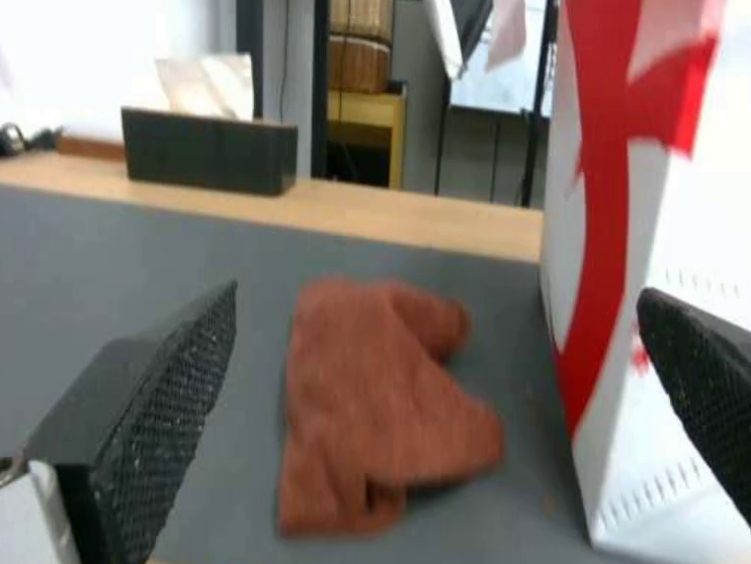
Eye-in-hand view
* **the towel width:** 11.0 centimetres
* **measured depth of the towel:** 21.7 centimetres
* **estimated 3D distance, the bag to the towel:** 14.7 centimetres
